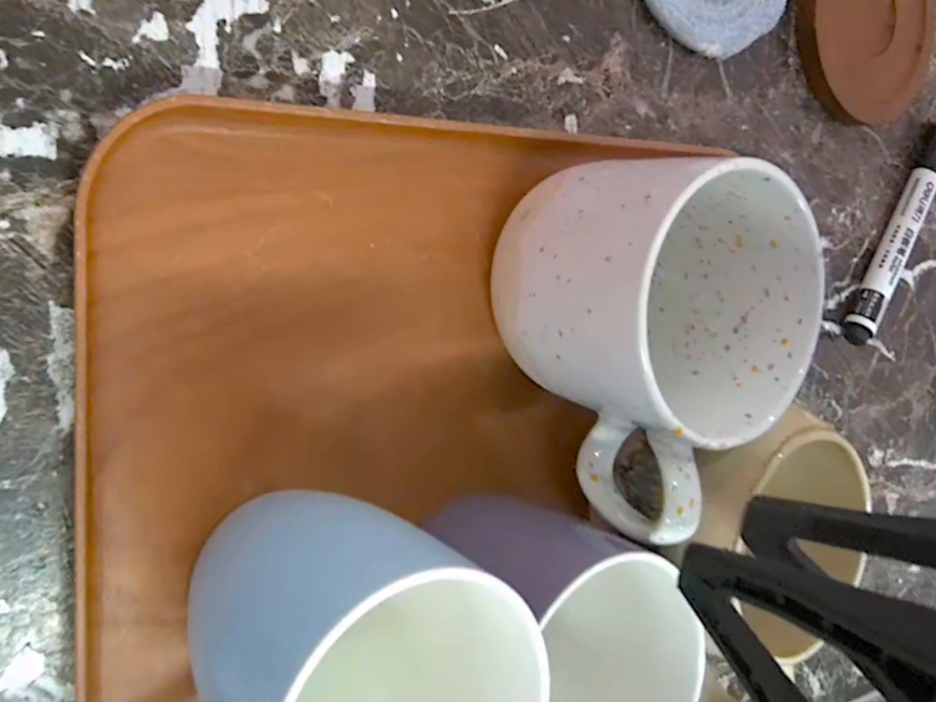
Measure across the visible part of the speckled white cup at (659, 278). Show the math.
Physical size ~ 10.2 cm
Opposite edges: (598, 163), (745, 441)
Apparent size = sqrt((745 - 598)**2 + (441 - 163)**2) = 314 px
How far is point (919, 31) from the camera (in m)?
0.47
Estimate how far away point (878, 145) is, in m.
0.47
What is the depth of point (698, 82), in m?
0.39
